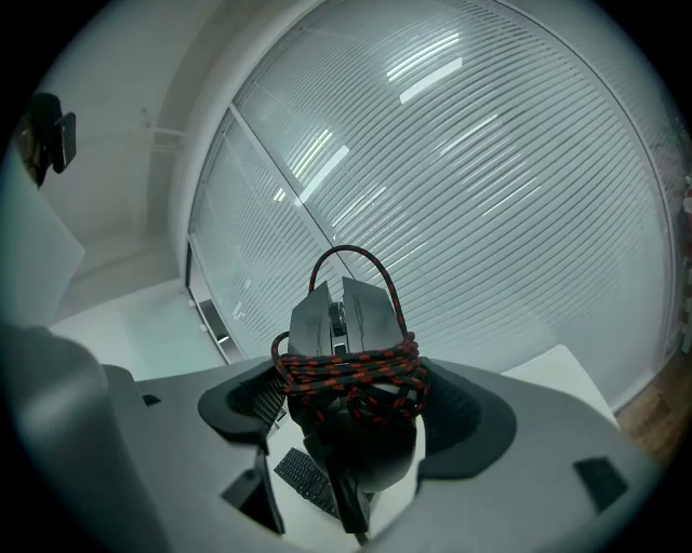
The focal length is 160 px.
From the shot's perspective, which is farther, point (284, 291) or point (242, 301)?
point (242, 301)

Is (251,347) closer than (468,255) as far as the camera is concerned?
No

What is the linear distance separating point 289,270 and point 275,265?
3.49 inches

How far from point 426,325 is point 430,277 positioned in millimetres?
152

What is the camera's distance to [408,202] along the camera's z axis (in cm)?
40.2

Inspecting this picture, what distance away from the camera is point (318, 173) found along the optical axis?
1.611 feet

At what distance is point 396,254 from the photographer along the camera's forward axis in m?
0.449

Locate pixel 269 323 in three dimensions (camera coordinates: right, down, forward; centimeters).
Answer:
(-41.6, 26.0, 81.4)

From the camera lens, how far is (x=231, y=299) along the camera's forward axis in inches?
38.51

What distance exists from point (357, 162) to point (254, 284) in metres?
0.743

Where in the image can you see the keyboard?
(307, 481)

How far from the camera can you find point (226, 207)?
31.14 inches

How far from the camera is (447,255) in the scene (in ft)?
1.278

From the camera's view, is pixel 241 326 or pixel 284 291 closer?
pixel 284 291

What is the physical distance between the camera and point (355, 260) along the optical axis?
499 mm

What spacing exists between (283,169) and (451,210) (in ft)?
1.958

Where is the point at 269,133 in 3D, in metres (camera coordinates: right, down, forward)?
(-0.339, -0.626, 0.541)

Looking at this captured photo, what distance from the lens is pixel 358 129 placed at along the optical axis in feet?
1.312

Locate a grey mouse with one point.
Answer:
(343, 323)
